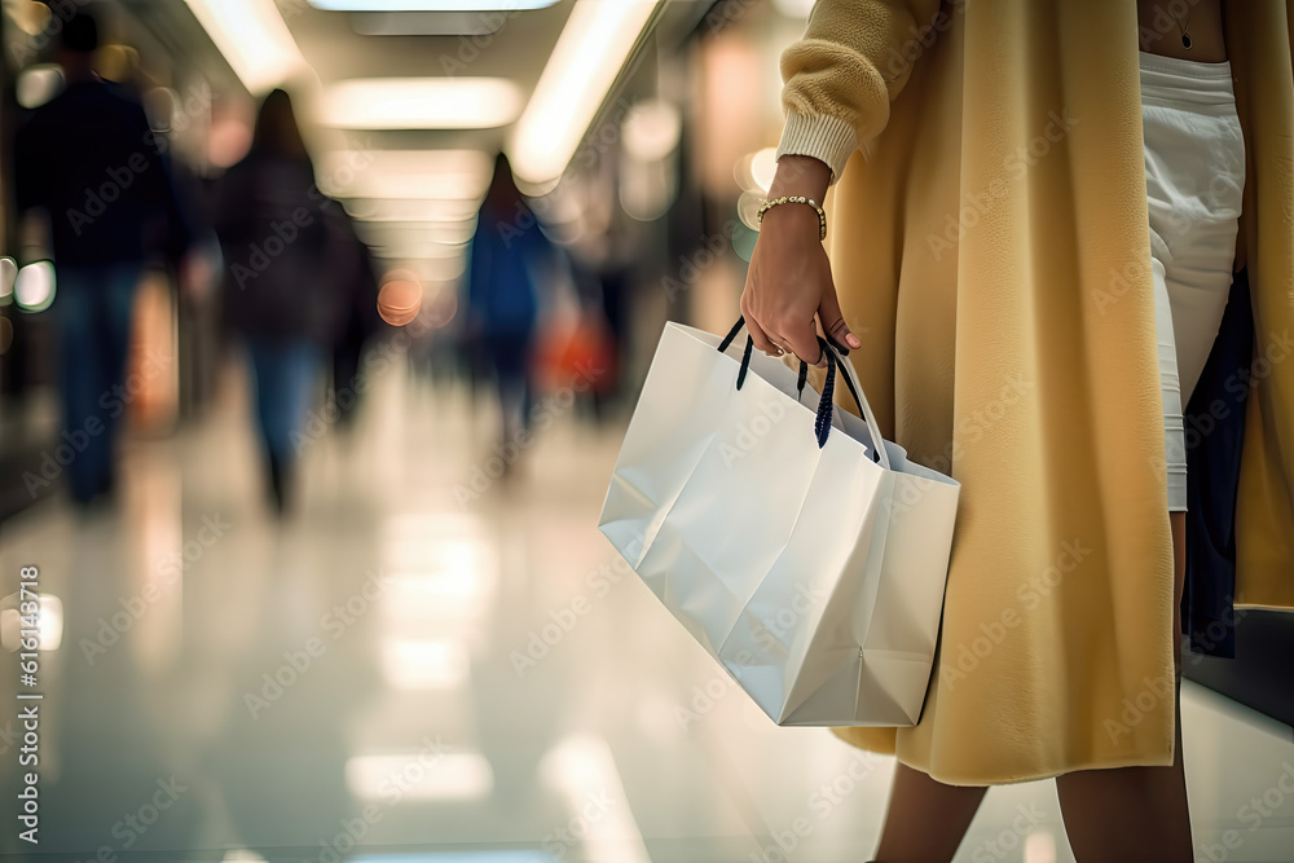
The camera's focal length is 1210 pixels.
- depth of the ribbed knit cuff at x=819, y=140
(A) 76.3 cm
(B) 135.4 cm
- (B) 135.4 cm
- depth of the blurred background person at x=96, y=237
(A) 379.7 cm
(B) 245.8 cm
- (A) 379.7 cm
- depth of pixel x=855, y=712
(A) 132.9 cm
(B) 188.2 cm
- (A) 132.9 cm
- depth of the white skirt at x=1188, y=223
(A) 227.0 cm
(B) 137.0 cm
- (B) 137.0 cm
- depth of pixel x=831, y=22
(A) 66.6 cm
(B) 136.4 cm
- (B) 136.4 cm
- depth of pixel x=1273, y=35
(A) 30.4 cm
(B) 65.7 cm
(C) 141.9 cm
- (C) 141.9 cm
